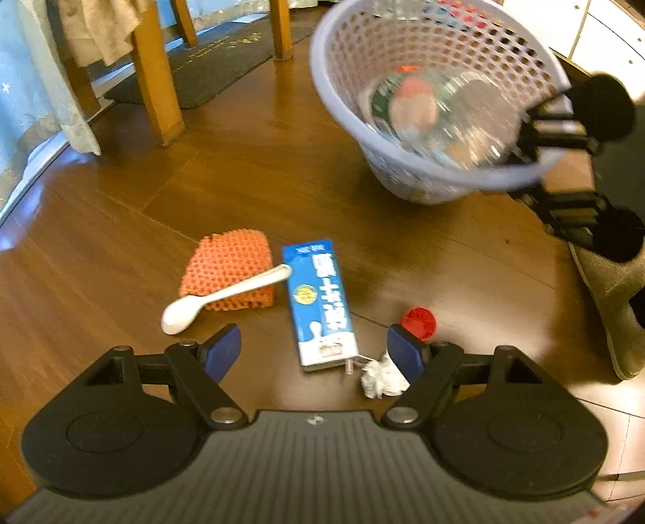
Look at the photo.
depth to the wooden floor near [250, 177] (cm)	39.6
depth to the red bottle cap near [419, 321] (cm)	28.2
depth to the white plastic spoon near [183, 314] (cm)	26.6
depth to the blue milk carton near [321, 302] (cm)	25.9
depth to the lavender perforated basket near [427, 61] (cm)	27.8
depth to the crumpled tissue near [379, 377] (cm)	23.4
